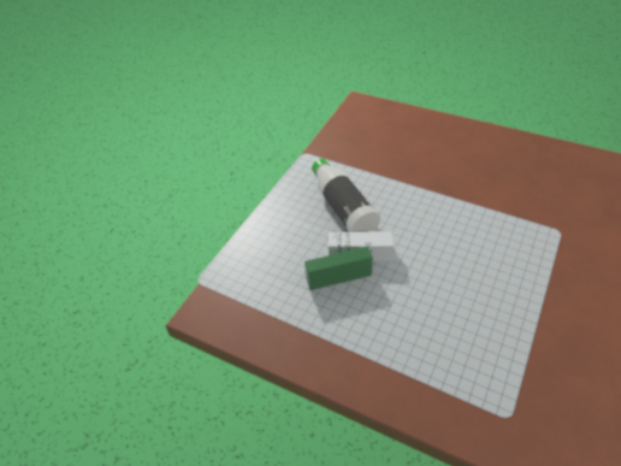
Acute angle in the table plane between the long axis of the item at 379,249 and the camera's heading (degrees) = 84
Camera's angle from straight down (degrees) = 42
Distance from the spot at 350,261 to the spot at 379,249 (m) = 0.06
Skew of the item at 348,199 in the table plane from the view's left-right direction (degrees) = 64
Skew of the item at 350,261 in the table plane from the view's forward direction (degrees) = 79
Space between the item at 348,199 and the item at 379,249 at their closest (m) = 0.01
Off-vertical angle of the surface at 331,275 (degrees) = 0
